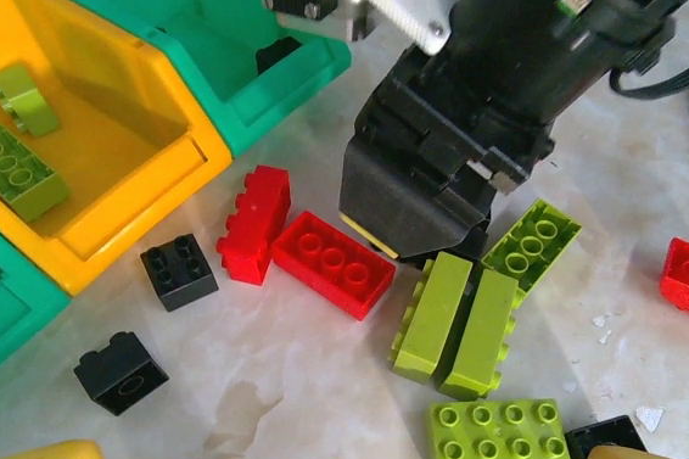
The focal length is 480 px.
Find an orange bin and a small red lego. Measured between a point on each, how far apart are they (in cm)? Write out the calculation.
Orange bin: at (135, 145), depth ≈ 32.4 cm
Small red lego: at (341, 269), depth ≈ 26.6 cm
Difference across the image ≈ 16.5 cm
Depth difference = 32.4 - 26.6 = 5.8 cm
Straight-line distance = √(difference across the image² + depth difference²) = √(16.5² + 5.8²) = 17.5 cm
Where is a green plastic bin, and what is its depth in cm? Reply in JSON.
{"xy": [211, 38], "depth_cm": 38.2}
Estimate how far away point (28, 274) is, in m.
0.23
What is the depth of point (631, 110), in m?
0.36
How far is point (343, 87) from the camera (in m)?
0.36
